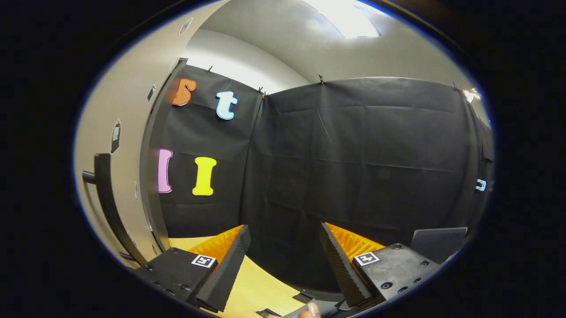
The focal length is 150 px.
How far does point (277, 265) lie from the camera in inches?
32.75

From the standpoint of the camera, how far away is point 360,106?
25.34 inches

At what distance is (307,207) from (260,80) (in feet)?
4.484

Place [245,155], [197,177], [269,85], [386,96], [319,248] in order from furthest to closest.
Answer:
[269,85], [245,155], [197,177], [319,248], [386,96]

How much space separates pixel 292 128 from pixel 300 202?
0.539 metres

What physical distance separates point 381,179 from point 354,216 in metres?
0.245

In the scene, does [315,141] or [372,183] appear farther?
[315,141]

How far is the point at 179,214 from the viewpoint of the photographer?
70.7 cm

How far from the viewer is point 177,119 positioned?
66.0 centimetres

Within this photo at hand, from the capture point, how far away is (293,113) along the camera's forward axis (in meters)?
0.926

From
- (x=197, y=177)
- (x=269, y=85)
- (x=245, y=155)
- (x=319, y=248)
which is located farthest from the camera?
(x=269, y=85)

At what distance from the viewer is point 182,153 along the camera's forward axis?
72.7cm

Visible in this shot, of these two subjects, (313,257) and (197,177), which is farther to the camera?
(197,177)

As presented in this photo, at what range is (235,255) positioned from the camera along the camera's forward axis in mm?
86

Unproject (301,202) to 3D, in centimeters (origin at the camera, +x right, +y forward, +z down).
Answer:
(10.4, 79.5, 27.1)

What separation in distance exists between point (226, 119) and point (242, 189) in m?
0.643

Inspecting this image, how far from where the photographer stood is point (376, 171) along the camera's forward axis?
571 mm

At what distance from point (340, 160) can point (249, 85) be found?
1.053m

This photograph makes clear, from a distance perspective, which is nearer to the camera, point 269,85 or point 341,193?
point 341,193

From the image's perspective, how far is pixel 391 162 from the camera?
0.527 m

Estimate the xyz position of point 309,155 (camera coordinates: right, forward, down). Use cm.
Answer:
(14.6, 80.9, -4.4)

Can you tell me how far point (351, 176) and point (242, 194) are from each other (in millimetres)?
851

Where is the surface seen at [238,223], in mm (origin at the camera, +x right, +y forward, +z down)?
(-404, 1105, 615)
